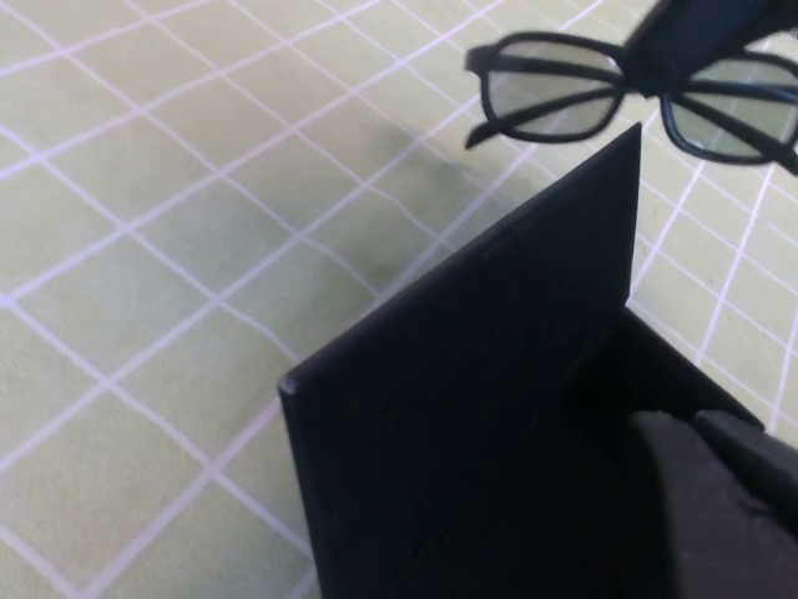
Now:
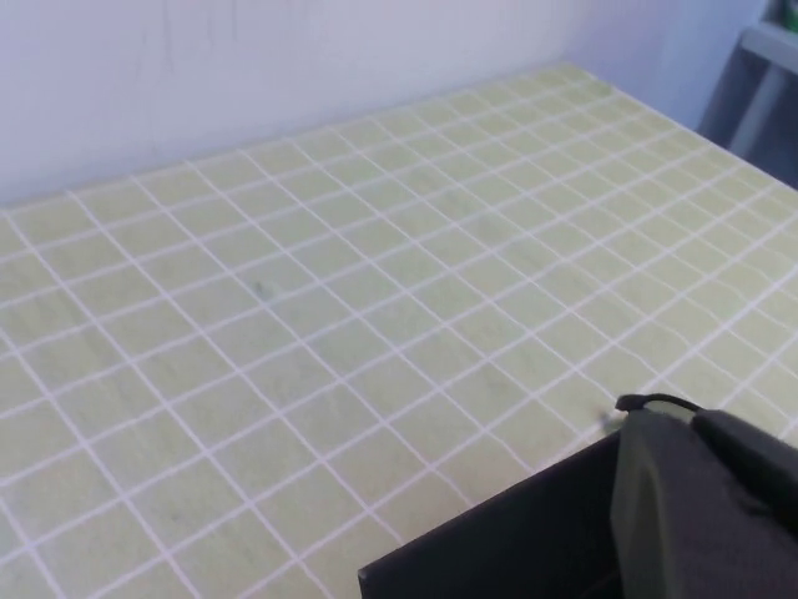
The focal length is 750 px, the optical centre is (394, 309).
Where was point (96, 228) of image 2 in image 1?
out of view
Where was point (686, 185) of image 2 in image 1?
out of view
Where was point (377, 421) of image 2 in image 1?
[209, 171]
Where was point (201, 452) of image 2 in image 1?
out of view
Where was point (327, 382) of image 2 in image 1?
[118, 114]
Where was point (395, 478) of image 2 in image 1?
[252, 252]
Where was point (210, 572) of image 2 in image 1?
out of view
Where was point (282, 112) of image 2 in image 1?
out of view
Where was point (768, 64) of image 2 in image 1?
out of view
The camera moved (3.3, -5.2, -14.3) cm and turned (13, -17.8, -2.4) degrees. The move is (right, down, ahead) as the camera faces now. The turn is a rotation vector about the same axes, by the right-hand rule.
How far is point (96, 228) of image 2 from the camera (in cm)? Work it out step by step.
Same point in image 1: out of view, so can't triangulate
Estimated depth ≈ 52.9 cm
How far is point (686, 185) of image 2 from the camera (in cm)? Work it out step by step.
Same point in image 1: out of view, so can't triangulate
Estimated depth ≈ 72.9 cm
